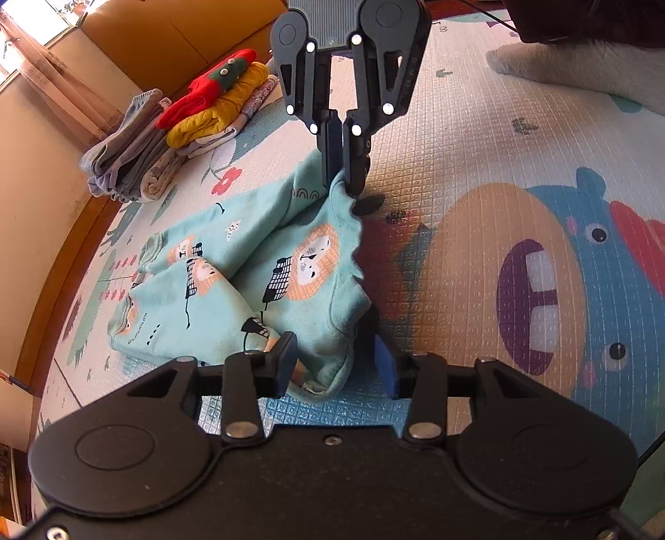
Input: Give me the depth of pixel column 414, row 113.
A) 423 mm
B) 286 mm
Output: B
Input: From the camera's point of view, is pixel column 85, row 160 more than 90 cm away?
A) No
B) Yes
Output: A
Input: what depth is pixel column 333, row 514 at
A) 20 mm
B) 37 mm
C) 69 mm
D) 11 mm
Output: B
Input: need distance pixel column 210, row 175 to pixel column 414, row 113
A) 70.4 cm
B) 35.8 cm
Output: B
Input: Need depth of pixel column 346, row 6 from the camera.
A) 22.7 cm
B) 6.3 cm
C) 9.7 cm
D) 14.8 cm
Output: D
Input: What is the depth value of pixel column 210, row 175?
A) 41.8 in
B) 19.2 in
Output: B
